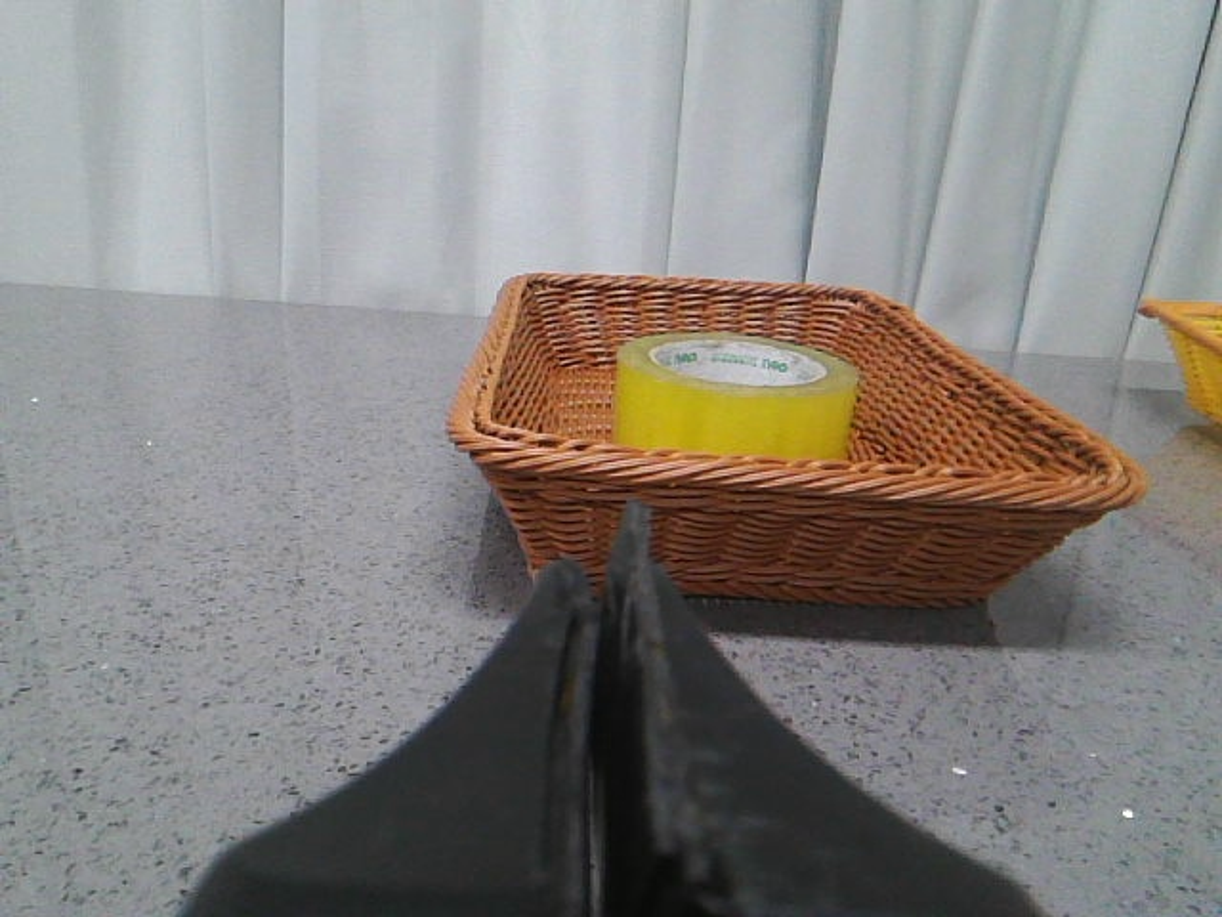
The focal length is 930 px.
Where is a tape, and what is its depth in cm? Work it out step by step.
Location: (718, 392)
Edge pixels: (617, 387), (854, 401)
Size in the image = √((854 - 617)² + (401 - 387)²) = 237 px
Actual size ≈ 10.4 cm
Depth = focal length × actual size / size in the image = 930 × 10.4 / 237 = 40.8 cm
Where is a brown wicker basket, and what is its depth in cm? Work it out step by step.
Location: (965, 478)
Edge pixels: (449, 420), (1135, 464)
Size in the image = √((1135 - 449)² + (464 - 420)²) = 687 px
Actual size ≈ 23.9 cm
Depth = focal length × actual size / size in the image = 930 × 23.9 / 687 = 32.4 cm
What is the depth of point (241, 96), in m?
0.721
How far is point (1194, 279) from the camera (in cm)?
79.3
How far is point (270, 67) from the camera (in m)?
0.714
